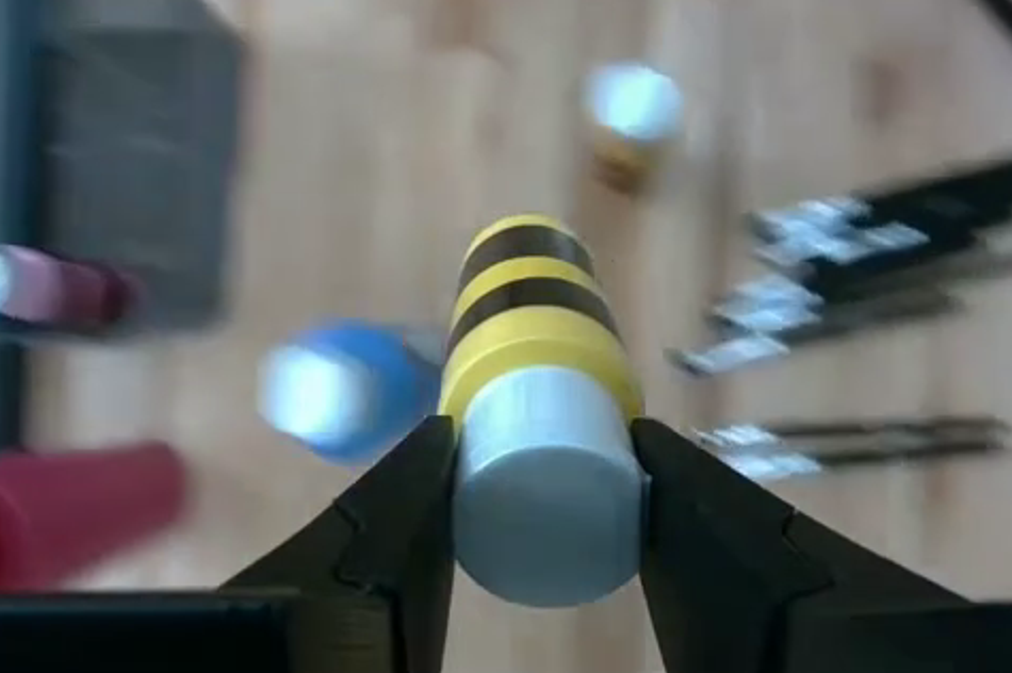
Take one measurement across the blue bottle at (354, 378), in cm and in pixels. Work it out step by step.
Physical size ≈ 5.5 cm
Opposite edges: (287, 434), (410, 332)
Size in pixels = √((410 - 287)² + (434 - 332)²) = 160 px
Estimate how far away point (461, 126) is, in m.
0.372
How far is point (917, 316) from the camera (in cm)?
32.7
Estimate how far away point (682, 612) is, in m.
0.081
